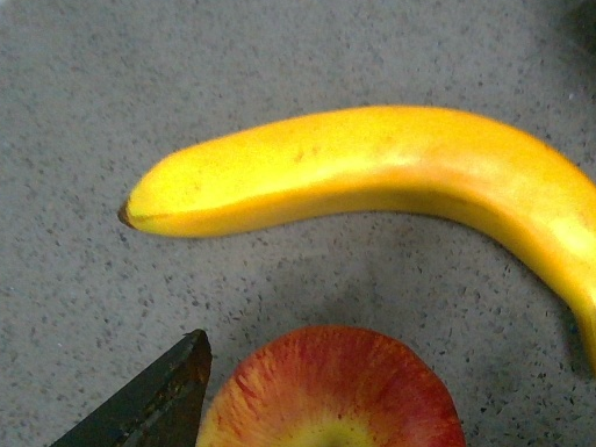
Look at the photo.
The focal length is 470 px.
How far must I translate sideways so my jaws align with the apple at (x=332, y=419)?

Left: 1.4 centimeters

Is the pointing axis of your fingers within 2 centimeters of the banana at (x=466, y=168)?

No

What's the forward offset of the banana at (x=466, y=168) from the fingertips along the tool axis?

7.0 centimeters

